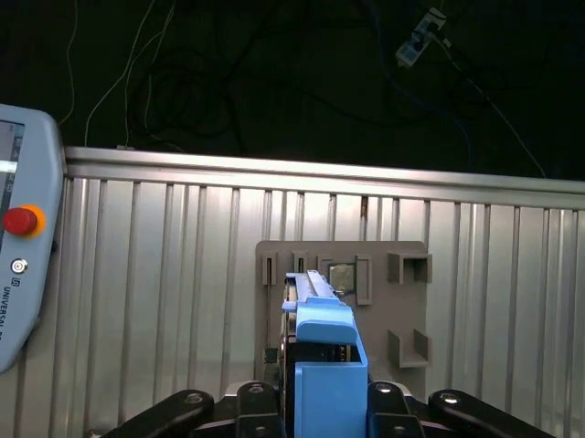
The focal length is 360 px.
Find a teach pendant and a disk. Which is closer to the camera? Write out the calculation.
Teach pendant: at (23, 245), depth ≈ 39.2 cm
Disk: at (324, 343), depth ≈ 11.3 cm
Comparison: 11.3 < 39.2
Answer: disk
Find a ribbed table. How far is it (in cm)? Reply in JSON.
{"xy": [164, 274], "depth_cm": 43.6}
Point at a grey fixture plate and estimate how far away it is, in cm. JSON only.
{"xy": [348, 293], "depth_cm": 43.4}
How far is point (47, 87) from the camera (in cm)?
124.5
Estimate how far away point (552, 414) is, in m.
0.458
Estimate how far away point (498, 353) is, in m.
0.457
